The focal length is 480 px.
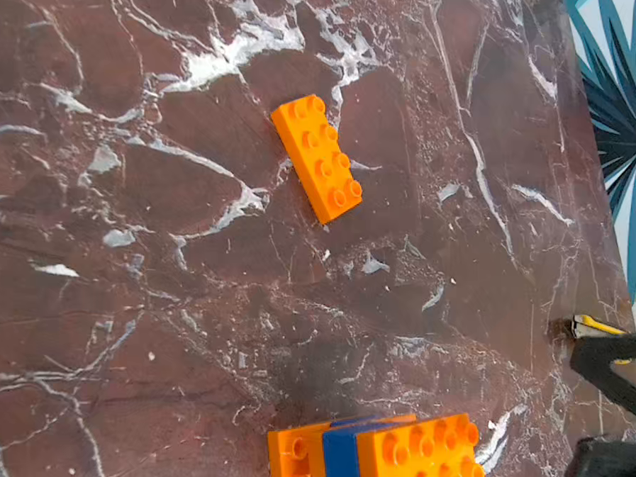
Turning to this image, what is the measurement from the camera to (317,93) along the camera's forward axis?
305 millimetres

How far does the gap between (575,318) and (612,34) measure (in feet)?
1.36

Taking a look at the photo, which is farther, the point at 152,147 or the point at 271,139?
the point at 271,139

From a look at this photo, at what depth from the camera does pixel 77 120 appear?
7.76 inches

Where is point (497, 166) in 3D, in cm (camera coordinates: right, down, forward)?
(15.7, -5.7, 44.8)

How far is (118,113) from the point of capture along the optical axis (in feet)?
0.69

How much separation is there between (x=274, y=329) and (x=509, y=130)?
34.7cm

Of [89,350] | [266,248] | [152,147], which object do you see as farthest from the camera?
[266,248]

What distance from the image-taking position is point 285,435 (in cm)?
21.1

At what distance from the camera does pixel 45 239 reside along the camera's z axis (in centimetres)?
17.5

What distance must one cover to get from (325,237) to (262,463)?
0.12 metres

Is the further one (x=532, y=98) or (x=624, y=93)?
(x=624, y=93)

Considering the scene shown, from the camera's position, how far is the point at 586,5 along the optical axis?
0.71m

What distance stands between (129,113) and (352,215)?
0.14m

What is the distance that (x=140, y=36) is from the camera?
0.23 meters

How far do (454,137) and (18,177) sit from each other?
32.6cm

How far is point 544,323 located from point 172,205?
1.169 ft

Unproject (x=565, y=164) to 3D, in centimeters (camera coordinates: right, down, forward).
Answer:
(27.1, -7.3, 56.4)

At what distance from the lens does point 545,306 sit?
44.7cm

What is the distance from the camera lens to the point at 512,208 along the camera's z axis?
449 millimetres

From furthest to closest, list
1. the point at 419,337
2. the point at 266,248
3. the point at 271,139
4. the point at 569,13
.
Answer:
the point at 569,13 → the point at 419,337 → the point at 271,139 → the point at 266,248

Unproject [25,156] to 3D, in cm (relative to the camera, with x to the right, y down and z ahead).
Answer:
(-11.2, -2.9, 17.9)

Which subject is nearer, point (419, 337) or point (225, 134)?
point (225, 134)
